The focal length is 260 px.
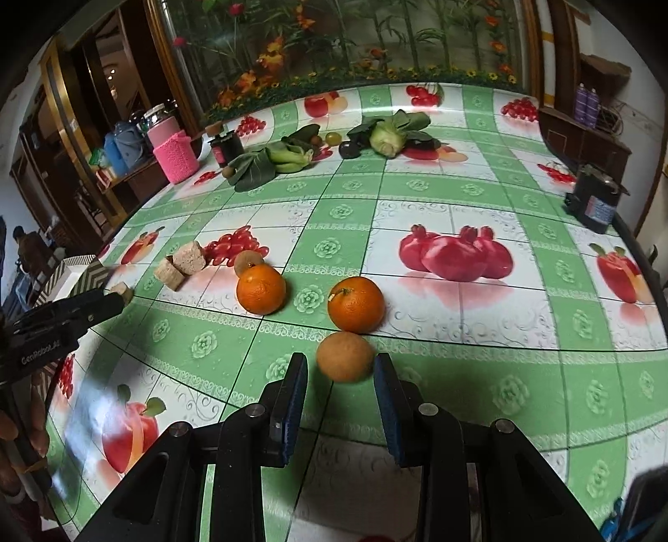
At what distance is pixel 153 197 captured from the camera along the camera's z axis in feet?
1.428

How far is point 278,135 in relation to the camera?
17.92 inches

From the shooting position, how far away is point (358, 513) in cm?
8.5

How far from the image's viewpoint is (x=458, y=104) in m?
0.333

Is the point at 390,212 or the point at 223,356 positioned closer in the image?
the point at 223,356

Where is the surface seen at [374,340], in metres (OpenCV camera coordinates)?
(0.022, 0.025, 0.144)

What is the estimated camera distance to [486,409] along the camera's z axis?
0.106 meters

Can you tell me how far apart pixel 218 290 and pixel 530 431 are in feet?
0.766

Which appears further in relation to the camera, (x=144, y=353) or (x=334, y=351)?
(x=144, y=353)

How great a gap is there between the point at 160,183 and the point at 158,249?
1395 mm

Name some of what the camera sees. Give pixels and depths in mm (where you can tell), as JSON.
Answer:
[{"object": "black box", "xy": [595, 200]}, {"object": "brown round fruit", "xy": [345, 361], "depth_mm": 117}, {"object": "small brown fruit", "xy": [247, 262], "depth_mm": 177}]

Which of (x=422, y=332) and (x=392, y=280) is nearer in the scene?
(x=422, y=332)

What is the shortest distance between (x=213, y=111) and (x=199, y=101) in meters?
0.128

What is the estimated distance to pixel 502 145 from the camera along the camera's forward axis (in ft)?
0.973

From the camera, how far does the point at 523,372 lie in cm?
11.1

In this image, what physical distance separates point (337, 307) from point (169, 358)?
13.5cm

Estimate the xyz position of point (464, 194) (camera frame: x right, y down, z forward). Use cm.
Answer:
(12.8, -10.2, 21.9)

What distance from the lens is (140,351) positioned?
171mm
